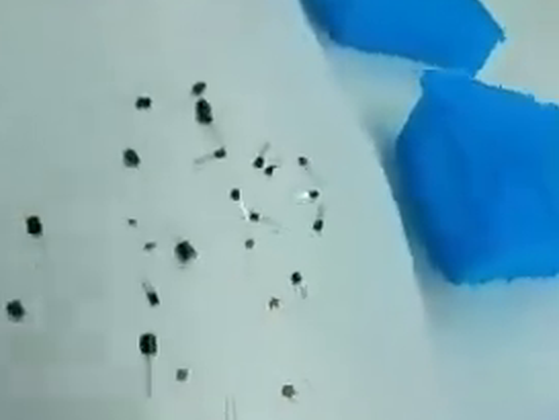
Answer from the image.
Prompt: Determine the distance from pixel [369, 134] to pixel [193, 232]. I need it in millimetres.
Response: 140 millimetres.

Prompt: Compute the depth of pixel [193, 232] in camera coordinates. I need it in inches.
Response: 8.2 inches.

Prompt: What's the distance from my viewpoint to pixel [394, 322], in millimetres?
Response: 213 millimetres.

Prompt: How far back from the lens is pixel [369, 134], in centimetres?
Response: 28.0 centimetres.

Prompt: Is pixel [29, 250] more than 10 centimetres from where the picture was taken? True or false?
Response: True.

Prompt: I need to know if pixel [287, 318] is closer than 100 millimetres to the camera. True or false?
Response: False.

